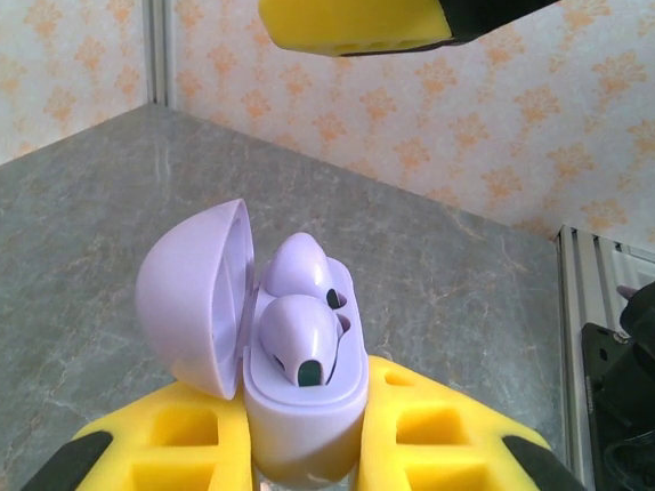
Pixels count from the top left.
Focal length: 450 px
Q1. camera to the lilac stemmed earbud at column 300, row 330 distance pls
Answer in cm. No need to be exact. Write numbers in words.
A1. seven centimetres

Q2. width check, the lilac stemmed earbud at column 300, row 330 vs 3 centimetres: is it wider
Answer yes or no.
A2. no

Q3. What's the z-distance of the lilac charging case from the camera? Answer in cm. No need to be exact. Write numbers in words.
A3. six centimetres

